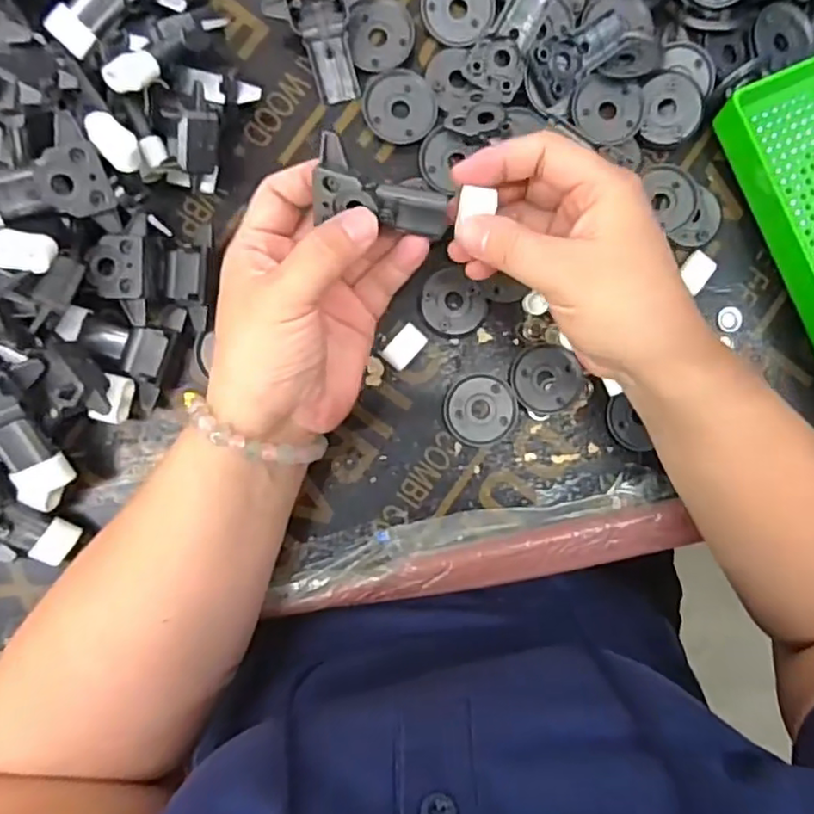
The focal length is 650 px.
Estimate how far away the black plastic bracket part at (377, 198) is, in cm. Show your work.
Opposite edges: (313, 175), (453, 199)
True size ≈ 6.5 cm
Apparent size = sqrt((453 - 313)^2 + (199 - 175)^2) = 142 px
Distance from the camera = focal length * true size / apparent size = 650 * 6.5 / 142 = 29.8 cm
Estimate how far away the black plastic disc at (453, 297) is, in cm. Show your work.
Opposite edges: (453, 266), (453, 338)
True size ≈ 4.3 cm
Apparent size = 338 - 266 = 72 px
Distance from the camera = focal length * true size / apparent size = 650 * 4.3 / 72 = 38.8 cm
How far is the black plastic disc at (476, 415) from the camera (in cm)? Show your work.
Opposite edges: (443, 411), (518, 411)
True size ≈ 4.5 cm
Apparent size = 518 - 443 = 75 px
Distance from the camera = focal length * true size / apparent size = 650 * 4.5 / 75 = 39.0 cm
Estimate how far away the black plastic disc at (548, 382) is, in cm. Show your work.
Opposite edges: (515, 394), (580, 367)
True size ≈ 4.3 cm
Apparent size = sqrt((580 - 515)^2 + (394 - 367)^2) = 70 px
Distance from the camera = focal length * true size / apparent size = 650 * 4.3 / 70 = 39.9 cm
